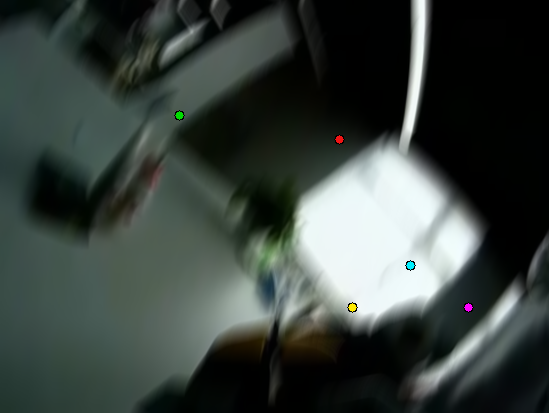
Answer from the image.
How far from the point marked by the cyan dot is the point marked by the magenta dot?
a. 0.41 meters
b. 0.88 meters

b.

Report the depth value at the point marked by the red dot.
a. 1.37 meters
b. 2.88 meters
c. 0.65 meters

b.

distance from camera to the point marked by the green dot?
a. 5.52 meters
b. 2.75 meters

b.

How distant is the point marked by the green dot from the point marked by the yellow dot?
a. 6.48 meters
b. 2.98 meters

b.

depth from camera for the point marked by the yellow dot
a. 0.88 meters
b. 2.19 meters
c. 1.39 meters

b.

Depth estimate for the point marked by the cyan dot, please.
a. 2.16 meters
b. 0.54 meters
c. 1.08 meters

a.

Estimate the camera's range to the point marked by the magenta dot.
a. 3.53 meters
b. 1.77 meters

b.

